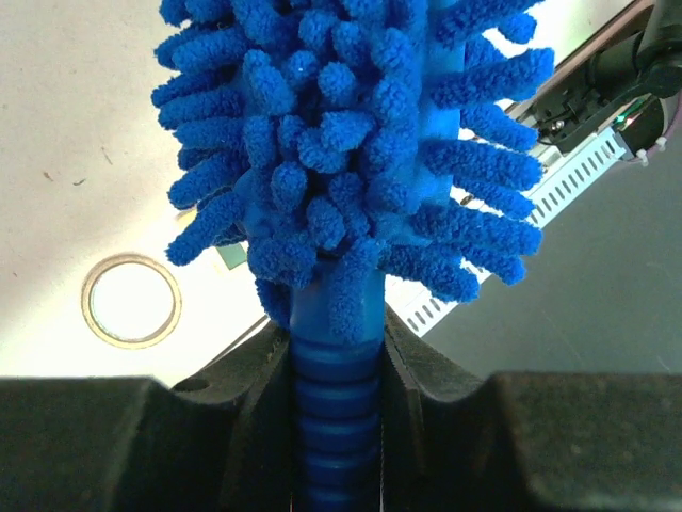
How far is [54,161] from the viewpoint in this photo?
0.392m

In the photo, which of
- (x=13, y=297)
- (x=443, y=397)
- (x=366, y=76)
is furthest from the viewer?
(x=13, y=297)

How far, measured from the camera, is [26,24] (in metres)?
0.380

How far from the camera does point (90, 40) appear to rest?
15.37 inches

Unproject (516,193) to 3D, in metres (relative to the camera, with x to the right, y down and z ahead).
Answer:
(0.038, -0.013, 0.091)

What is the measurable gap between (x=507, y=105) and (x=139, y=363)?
482 millimetres

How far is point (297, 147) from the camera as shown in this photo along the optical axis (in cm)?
8.6

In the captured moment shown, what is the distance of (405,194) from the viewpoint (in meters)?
0.084

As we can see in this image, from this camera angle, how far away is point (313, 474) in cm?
10.0

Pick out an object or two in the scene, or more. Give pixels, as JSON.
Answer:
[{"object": "tape ring", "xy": [130, 300]}]

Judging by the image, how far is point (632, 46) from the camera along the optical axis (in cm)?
41.7

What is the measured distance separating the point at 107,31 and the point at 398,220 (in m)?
0.434

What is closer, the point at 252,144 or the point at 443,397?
the point at 443,397

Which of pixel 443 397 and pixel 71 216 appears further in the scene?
pixel 71 216

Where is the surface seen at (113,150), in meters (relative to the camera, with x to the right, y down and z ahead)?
(-0.220, -0.101, 0.400)

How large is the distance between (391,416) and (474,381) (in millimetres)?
23

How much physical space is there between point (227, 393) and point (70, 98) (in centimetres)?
43.5

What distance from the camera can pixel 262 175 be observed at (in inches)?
3.62
